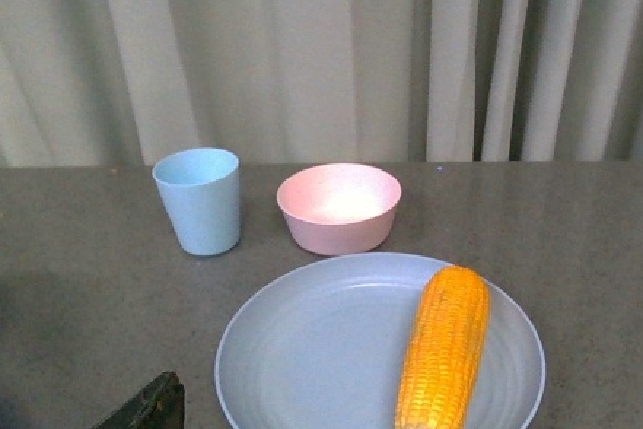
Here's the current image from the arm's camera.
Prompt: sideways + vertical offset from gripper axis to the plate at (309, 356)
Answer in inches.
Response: 2 inches to the left / 8 inches down

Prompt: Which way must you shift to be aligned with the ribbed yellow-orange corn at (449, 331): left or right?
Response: right

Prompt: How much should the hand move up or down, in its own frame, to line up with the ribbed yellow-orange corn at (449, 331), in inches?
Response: 7 inches down

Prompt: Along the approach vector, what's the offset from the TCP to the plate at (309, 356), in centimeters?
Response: roughly 26 centimeters

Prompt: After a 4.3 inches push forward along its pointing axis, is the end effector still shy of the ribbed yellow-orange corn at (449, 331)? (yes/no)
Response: yes

